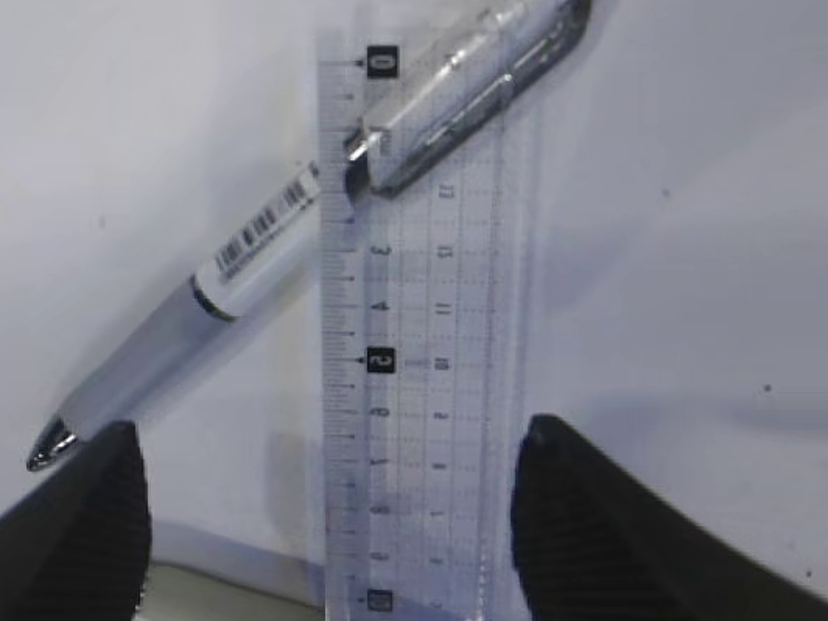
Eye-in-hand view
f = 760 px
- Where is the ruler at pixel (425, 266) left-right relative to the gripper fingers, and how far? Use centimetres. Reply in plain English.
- Seen from the wrist camera, the ruler at pixel (425, 266) is offset from the fingertips by 1.8 cm to the right.
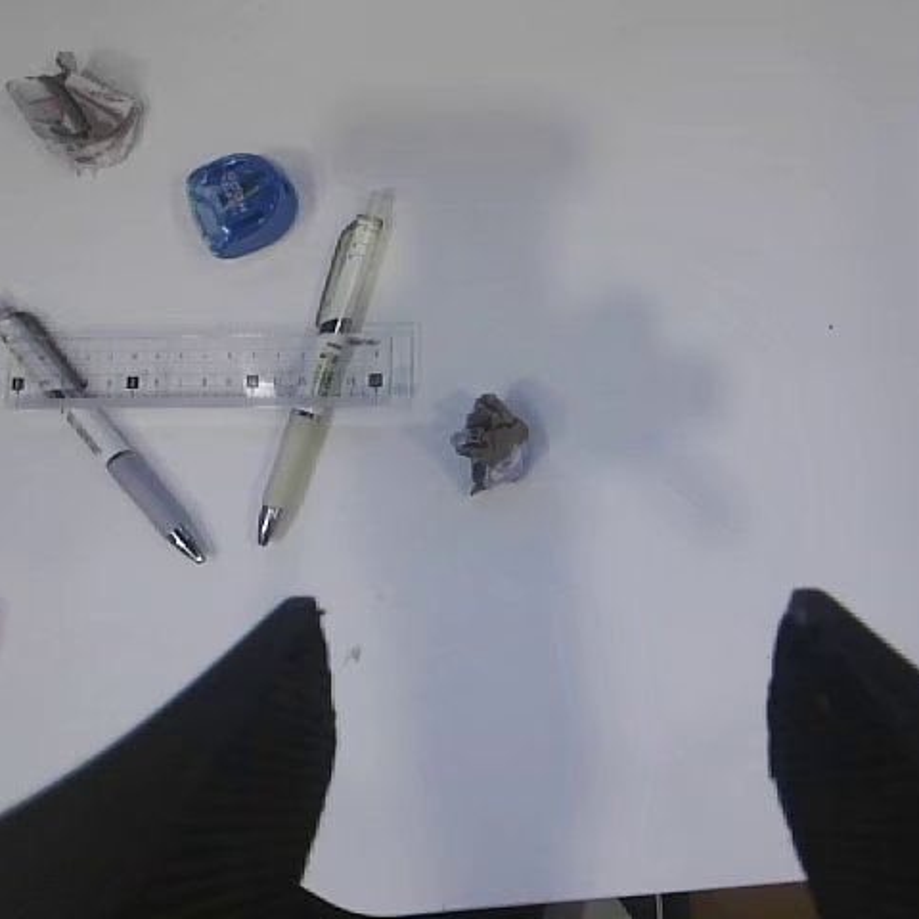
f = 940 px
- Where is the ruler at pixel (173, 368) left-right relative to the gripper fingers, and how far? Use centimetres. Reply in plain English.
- Seen from the wrist camera, the ruler at pixel (173, 368) is offset from the fingertips by 14.6 cm to the left.
